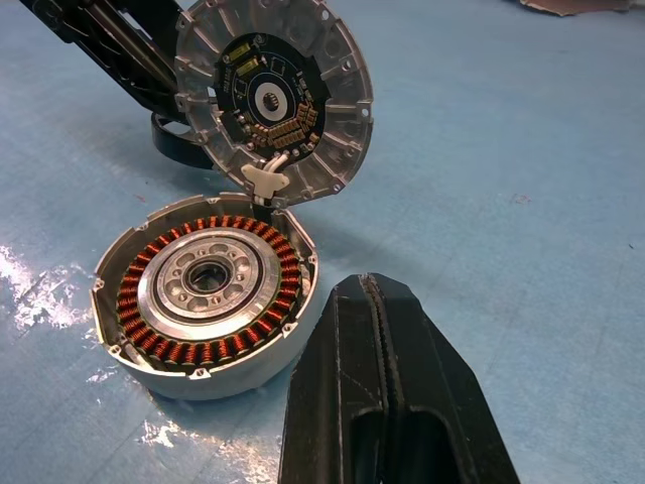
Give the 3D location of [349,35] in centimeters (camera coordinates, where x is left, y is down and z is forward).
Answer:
(-1.1, -7.3, 14.0)

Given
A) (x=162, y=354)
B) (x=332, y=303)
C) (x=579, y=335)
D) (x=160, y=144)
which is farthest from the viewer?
(x=160, y=144)

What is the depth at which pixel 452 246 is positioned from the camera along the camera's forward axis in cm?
21.5

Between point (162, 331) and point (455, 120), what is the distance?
0.244 meters

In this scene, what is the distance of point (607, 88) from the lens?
0.300 meters

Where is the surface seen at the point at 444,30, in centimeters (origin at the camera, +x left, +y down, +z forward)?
(-12.7, -21.0, 39.3)

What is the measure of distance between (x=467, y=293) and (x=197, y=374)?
0.427 ft

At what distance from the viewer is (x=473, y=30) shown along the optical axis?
388 mm

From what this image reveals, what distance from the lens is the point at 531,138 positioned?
0.882ft

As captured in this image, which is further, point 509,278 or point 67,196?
point 67,196

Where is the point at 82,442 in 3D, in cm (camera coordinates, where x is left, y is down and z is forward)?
(9.5, 8.2, 16.0)

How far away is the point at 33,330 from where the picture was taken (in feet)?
0.634

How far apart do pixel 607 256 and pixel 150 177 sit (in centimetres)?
27.3

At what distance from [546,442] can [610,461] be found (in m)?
0.021

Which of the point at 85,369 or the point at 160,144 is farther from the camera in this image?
the point at 160,144

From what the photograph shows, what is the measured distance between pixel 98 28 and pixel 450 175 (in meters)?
0.210

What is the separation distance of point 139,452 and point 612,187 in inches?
11.08

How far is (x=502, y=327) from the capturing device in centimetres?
18.2

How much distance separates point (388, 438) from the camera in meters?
0.062

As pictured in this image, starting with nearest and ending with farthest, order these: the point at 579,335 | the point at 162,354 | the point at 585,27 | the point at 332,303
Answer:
the point at 332,303 → the point at 162,354 → the point at 579,335 → the point at 585,27

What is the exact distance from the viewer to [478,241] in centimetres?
21.5

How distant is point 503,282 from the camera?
0.197 metres

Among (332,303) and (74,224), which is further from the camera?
(74,224)
